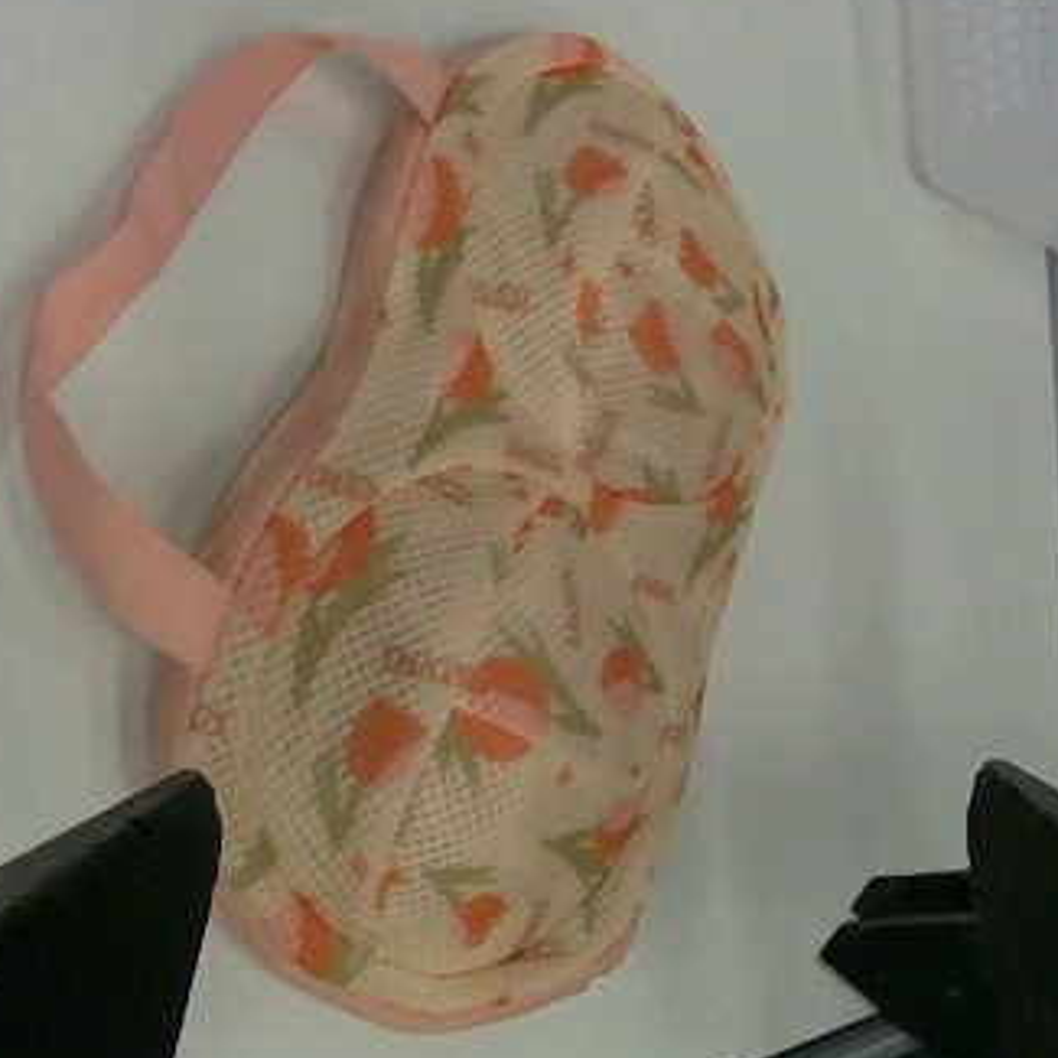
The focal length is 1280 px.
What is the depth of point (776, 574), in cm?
50.0
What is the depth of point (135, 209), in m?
0.305
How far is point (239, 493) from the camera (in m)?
0.314
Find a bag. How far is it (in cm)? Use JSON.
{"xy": [496, 571], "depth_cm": 33.5}
